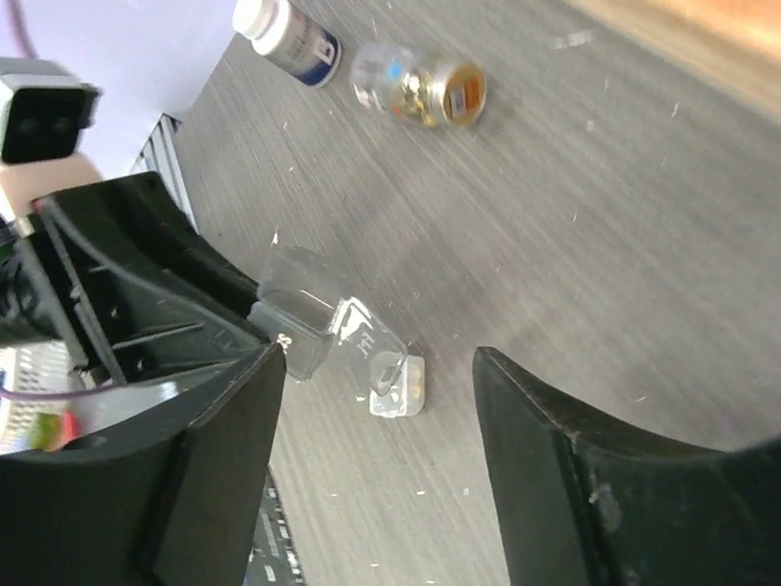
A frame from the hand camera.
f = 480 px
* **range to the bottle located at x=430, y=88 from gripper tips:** 21.5 centimeters
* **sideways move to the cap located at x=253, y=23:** Left 10.5 centimeters
